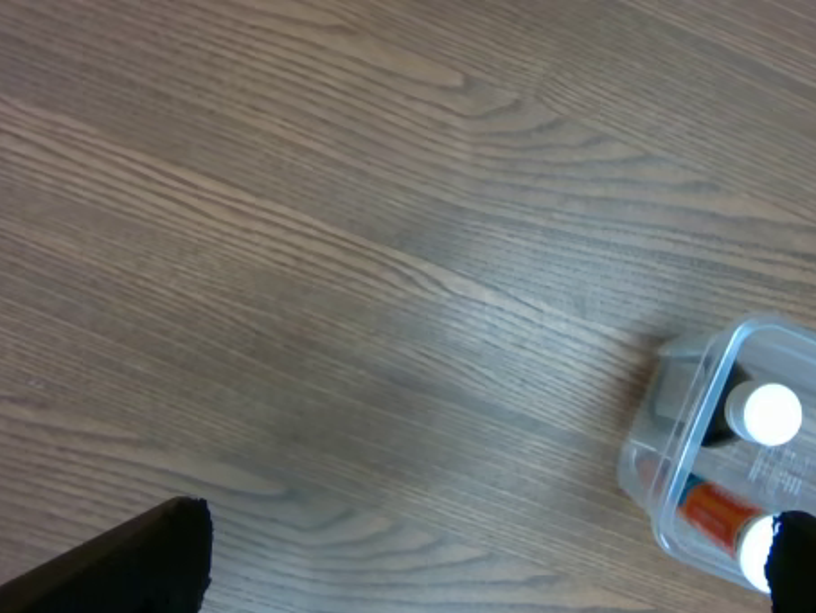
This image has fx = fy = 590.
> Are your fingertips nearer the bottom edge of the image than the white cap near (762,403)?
yes
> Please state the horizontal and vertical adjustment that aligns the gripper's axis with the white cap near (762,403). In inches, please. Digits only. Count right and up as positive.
[5.2, -3.3]
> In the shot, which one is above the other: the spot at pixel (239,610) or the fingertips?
the fingertips
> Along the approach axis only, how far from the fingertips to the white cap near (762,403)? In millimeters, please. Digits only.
164
